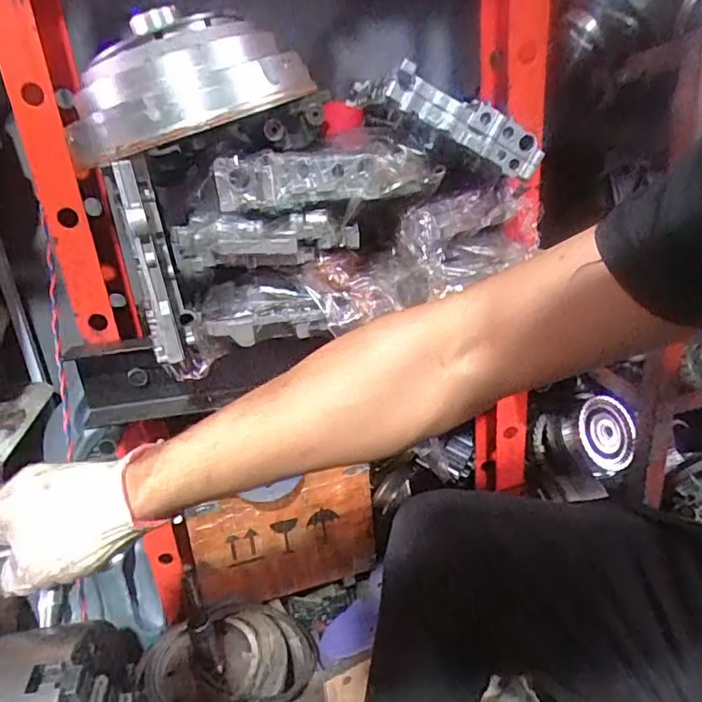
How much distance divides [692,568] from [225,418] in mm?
399

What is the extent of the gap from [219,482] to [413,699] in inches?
13.69

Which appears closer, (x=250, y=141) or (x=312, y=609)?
(x=250, y=141)

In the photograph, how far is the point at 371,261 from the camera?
67.6 cm

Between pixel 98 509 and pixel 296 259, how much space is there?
31.0 cm

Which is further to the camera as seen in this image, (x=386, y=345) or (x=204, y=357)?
(x=204, y=357)

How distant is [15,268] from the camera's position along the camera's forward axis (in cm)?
116.8

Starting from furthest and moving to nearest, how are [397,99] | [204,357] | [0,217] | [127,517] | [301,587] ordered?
[0,217], [301,587], [204,357], [397,99], [127,517]

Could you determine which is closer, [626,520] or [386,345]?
[386,345]

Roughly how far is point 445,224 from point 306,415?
0.375 meters

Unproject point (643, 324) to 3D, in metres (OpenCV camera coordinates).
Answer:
(0.171, -0.016, 0.316)

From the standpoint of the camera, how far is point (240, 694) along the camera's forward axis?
70.8 centimetres

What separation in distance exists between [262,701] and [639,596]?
1.634ft

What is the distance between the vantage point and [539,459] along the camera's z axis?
924mm

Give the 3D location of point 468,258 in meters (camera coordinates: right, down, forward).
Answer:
(0.149, -0.118, 0.687)

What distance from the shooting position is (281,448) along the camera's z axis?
360 mm

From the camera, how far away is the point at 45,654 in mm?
337

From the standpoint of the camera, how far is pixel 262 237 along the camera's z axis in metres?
0.539

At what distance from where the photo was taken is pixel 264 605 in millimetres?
847

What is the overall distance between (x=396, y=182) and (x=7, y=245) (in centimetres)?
94.0

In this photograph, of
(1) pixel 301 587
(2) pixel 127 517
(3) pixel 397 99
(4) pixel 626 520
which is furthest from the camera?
(1) pixel 301 587

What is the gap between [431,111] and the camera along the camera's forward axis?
0.554 m

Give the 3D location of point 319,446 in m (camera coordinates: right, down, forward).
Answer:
(-0.021, 0.064, 0.363)
